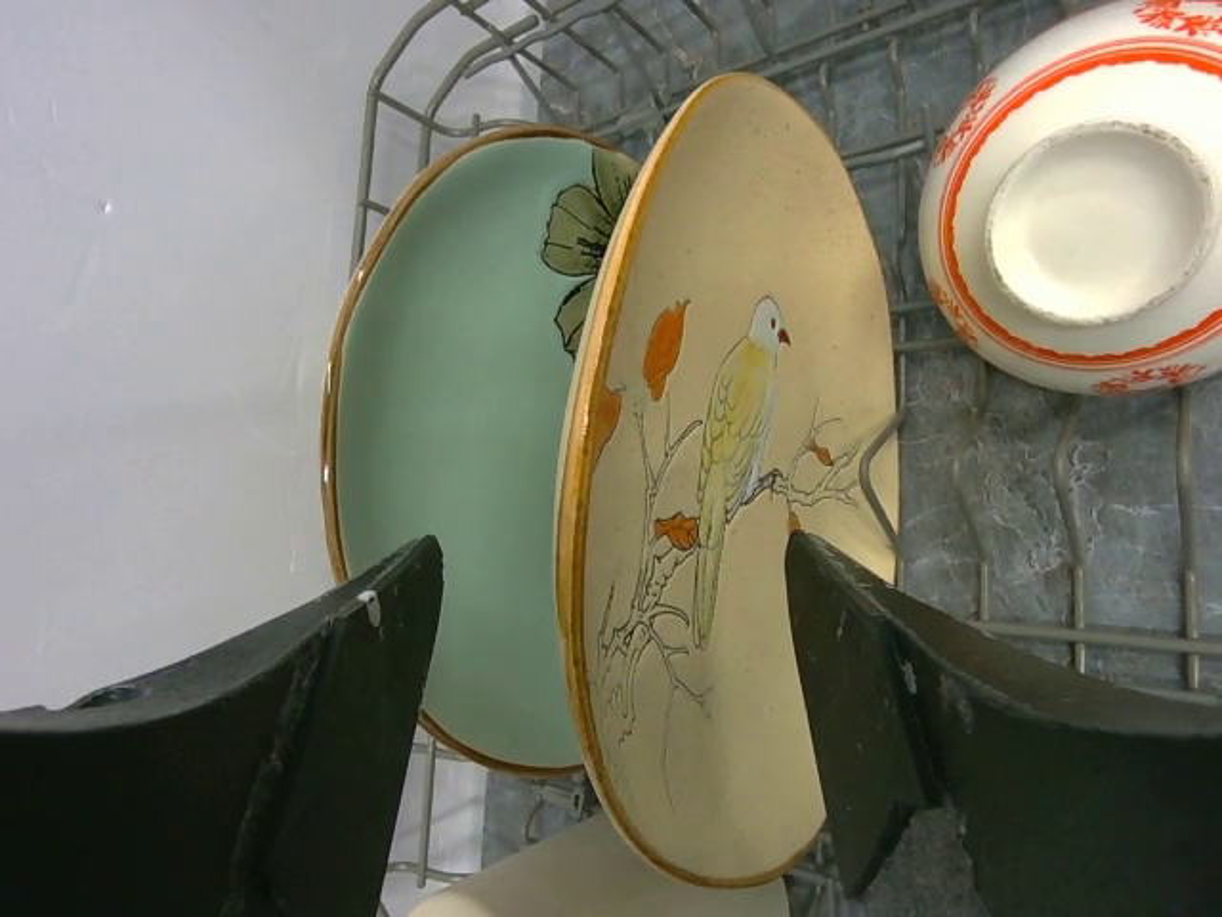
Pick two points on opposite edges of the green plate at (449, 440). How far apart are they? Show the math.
Physical size ≈ 15.9 cm
Opposite edges: (437, 735), (493, 134)
Apparent size = √((493 - 437)² + (735 - 134)²) = 604 px
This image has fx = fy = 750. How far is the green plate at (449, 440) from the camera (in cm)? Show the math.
Depth = focal length · physical size / apparent size = 750 · 15.9 / 604 = 19.7 cm
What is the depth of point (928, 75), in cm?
29.5
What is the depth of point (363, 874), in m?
0.104
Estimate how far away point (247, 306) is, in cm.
33.7
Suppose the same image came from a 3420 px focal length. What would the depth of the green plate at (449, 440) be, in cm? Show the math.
Depth = focal length · physical size / apparent size = 3420 · 15.9 / 604 = 90.0 cm
